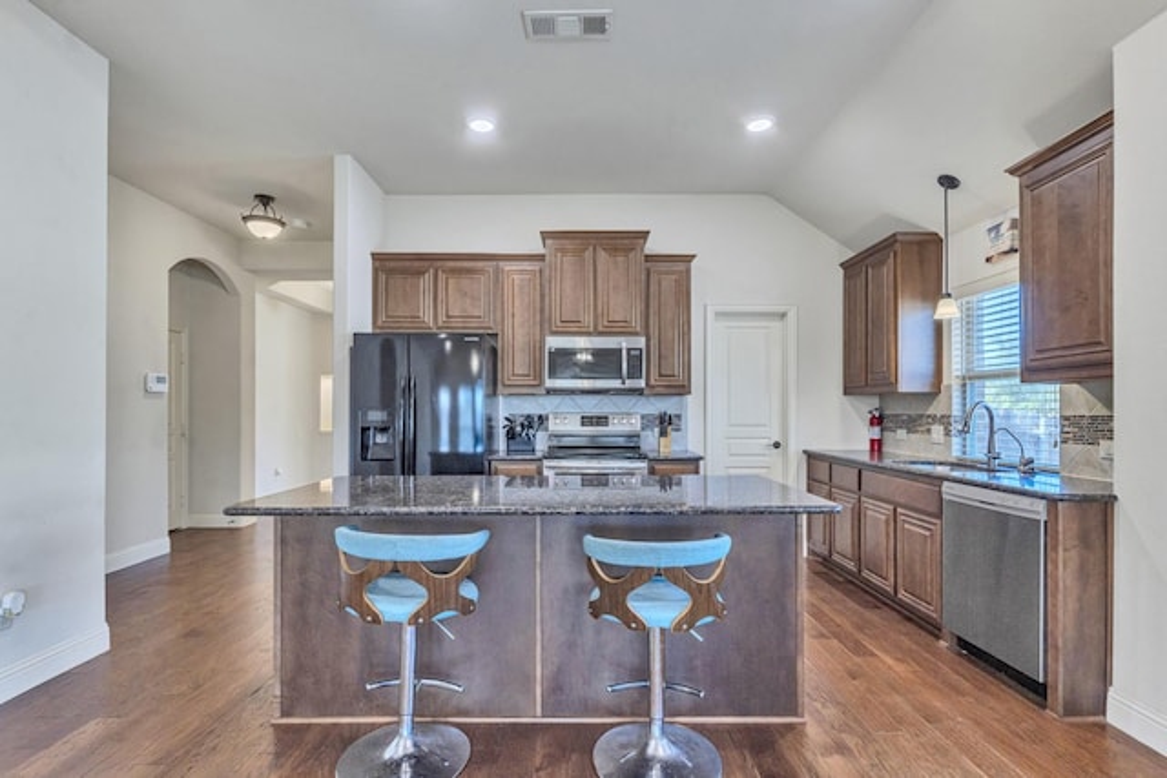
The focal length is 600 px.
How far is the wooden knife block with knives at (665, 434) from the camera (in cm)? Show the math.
Edge pixels: (665, 411), (664, 456)
Physical size ~ 36.3 cm
Apparent size = sqrt((665 - 664)**2 + (456 - 411)**2) = 45 px
Distance from the camera = focal length * physical size / apparent size = 600 * 36.3 / 45 = 484.0 cm
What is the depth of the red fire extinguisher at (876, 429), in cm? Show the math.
Edge pixels: (875, 407), (875, 456)
Physical size ~ 39.4 cm
Apparent size = 456 - 407 = 49 px
Distance from the camera = focal length * physical size / apparent size = 600 * 39.4 / 49 = 482.4 cm
